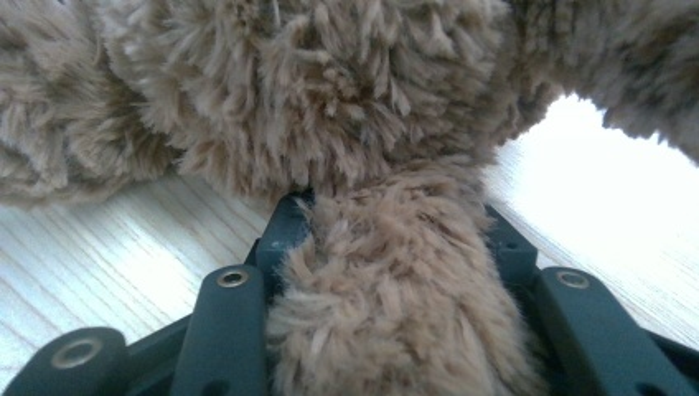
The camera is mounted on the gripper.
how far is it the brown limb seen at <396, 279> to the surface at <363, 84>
About 4.1 cm, straight-line.
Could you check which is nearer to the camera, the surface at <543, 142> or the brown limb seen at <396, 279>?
The brown limb seen at <396, 279> is in front.
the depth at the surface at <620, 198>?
Looks like 14.3 cm.
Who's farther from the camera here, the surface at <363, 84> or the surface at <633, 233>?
The surface at <633, 233>.
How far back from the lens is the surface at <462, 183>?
The camera is 8.5 cm from the surface at <462, 183>.
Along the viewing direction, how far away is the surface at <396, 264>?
6.9 cm or so.
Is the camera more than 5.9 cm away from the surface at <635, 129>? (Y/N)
Y.
